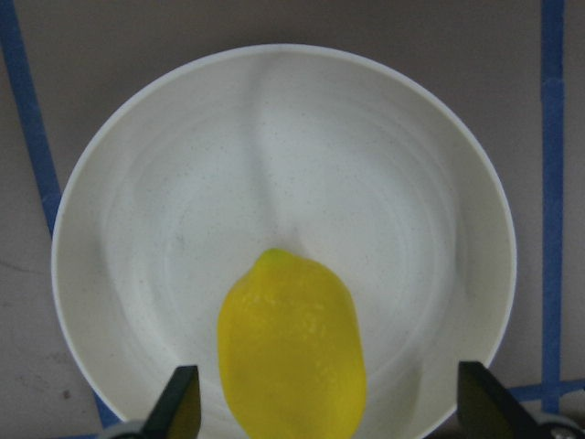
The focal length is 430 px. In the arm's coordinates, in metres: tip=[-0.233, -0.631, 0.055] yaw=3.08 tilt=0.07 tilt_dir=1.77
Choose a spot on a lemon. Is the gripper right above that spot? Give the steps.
Lemon: at (293, 370)
Where the gripper would land: (325, 372)
Gap right in the image ≈ -0.012 m
Gap up in the image ≈ 0.004 m
Image right, in the arm's axes = (cos(yaw), sin(yaw)) = (cos(3.08), sin(3.08)) = (-0.998, 0.062)
Image up, in the arm's axes = (-sin(yaw), cos(yaw)) = (-0.062, -0.998)
Move = gap right × image right + gap up × image up = -0.012 × (-0.998, 0.062) + 0.004 × (-0.062, -0.998) = (0.012, -0.005) m
New position = tip + move = (-0.233, -0.631) + (0.012, -0.005) = (-0.221, -0.636) m
Length of the move = √(0.012² + (-0.005)²) = 0.013 m
Lined up (within 0.02 m)? 0.013 < 0.02, so yes
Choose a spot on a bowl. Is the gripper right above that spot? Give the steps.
Bowl: at (309, 151)
Where the gripper would land: (325, 372)
Gap right in the image ≈ -0.003 m
Gap up in the image ≈ 0.082 m
Image right, in the arm's axes = (cos(yaw), sin(yaw)) = (cos(3.08), sin(3.08)) = (-0.998, 0.062)
Image up, in the arm's axes = (-sin(yaw), cos(yaw)) = (-0.062, -0.998)
Move = gap right × image right + gap up × image up = -0.003 × (-0.998, 0.062) + 0.082 × (-0.062, -0.998) = (-0.002, -0.082) m
New position = tip + move = (-0.233, -0.631) + (-0.002, -0.082) = (-0.235, -0.713) m
Length of the move = √((-0.002)² + (-0.082)²) = 0.082 m
Lined up (within 0.02 m)? 0.082 ≥ 0.02, so no
